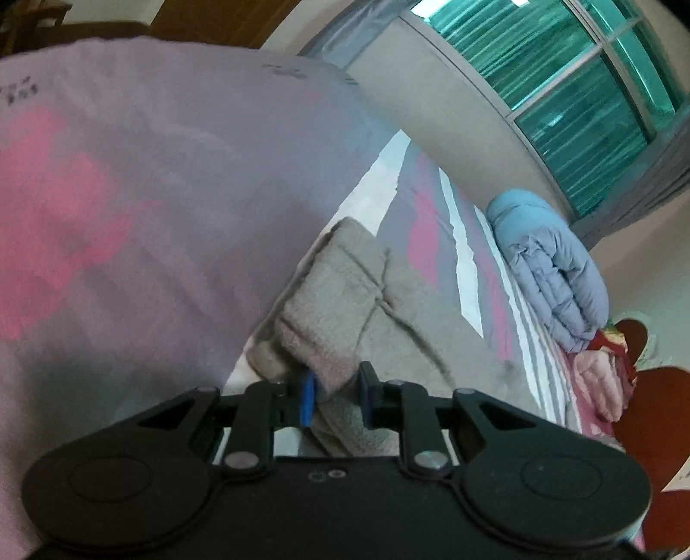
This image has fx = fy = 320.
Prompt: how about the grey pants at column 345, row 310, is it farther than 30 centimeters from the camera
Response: No

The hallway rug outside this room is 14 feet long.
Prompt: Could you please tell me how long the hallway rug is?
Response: The hallway rug is 14 feet long.

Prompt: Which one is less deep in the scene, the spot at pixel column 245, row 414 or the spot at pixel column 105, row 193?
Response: The spot at pixel column 245, row 414 is closest.

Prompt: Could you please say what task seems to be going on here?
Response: Handling or folding a grey cloth item

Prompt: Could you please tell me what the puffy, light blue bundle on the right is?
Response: A folded quilt

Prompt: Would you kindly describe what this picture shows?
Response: A black gripper holds a piece of soft grey fabric on a bed with a grey, pink and white sheet, with a blue bundle of bedding and a window with a green tint in the background.

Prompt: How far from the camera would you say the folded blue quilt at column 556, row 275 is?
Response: Around 83.7 centimeters.

